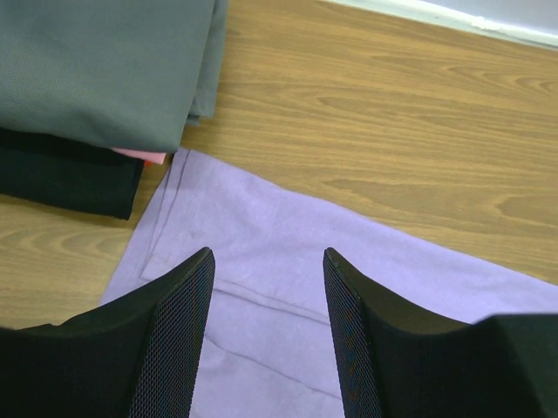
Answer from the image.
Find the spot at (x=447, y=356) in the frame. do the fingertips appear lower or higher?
higher
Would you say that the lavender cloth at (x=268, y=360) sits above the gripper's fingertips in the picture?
no
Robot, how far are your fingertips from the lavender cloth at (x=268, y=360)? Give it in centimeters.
15.6
